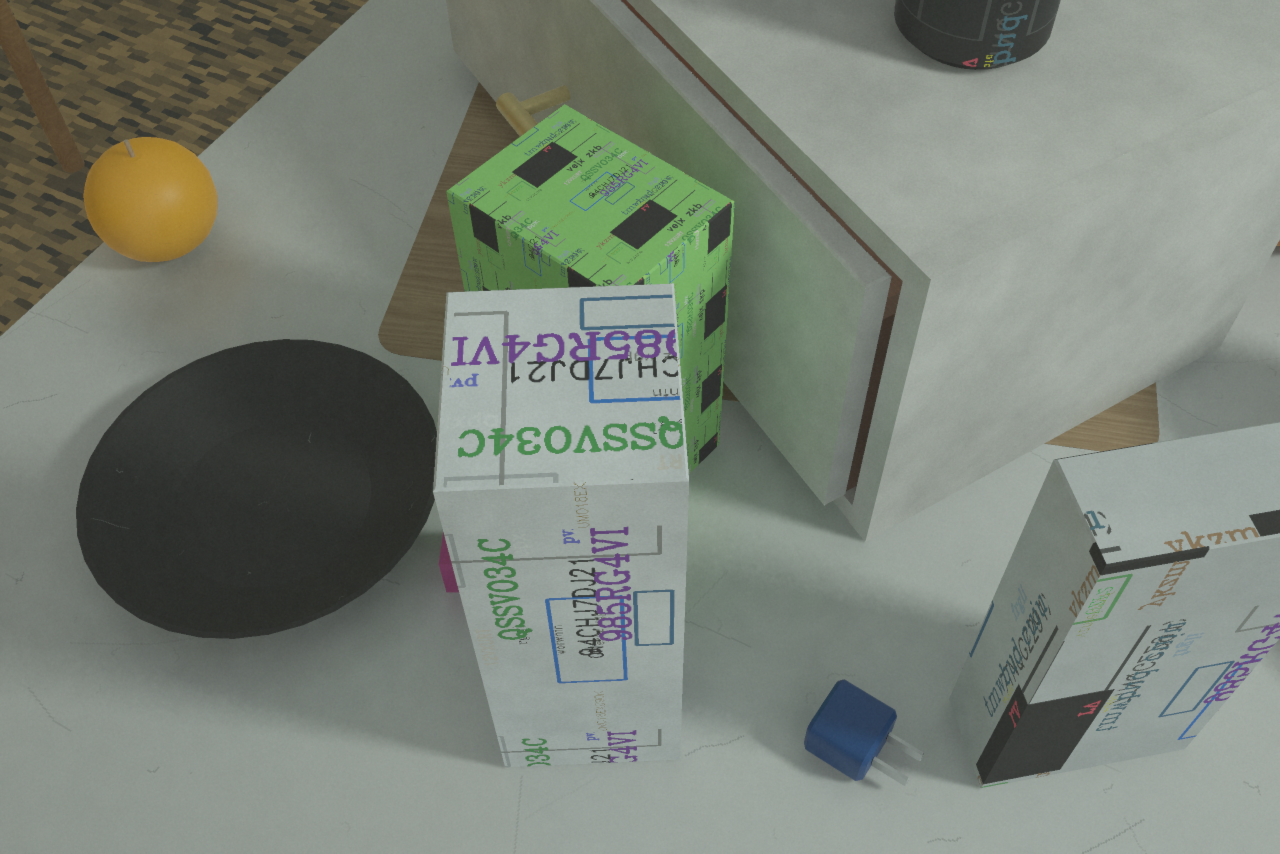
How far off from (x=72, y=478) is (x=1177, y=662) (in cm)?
50.0

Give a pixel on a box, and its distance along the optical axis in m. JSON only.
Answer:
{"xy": [1127, 606], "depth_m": 0.399}

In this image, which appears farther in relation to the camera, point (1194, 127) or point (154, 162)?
point (154, 162)

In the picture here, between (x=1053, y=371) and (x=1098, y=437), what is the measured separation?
7.9 cm

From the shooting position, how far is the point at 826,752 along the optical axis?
51.4 centimetres

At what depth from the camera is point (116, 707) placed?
54.5 cm

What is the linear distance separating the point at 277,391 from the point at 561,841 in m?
0.268

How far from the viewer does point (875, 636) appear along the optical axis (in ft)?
1.837

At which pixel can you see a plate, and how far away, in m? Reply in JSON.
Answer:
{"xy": [257, 489], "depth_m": 0.606}

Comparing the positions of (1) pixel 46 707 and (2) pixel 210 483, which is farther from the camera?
(2) pixel 210 483

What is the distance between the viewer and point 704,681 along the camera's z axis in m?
0.548

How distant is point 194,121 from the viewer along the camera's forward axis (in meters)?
1.707

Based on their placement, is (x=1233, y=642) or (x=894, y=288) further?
(x=894, y=288)

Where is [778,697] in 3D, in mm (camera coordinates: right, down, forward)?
(60, 116, 543)

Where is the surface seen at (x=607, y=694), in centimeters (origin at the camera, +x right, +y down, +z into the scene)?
(-1.2, 10.0, 47.2)

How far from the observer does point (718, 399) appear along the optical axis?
58.9 centimetres

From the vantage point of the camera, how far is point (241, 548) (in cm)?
58.6

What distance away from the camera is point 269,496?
0.603 m

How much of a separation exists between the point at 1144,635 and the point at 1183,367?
27.2 cm
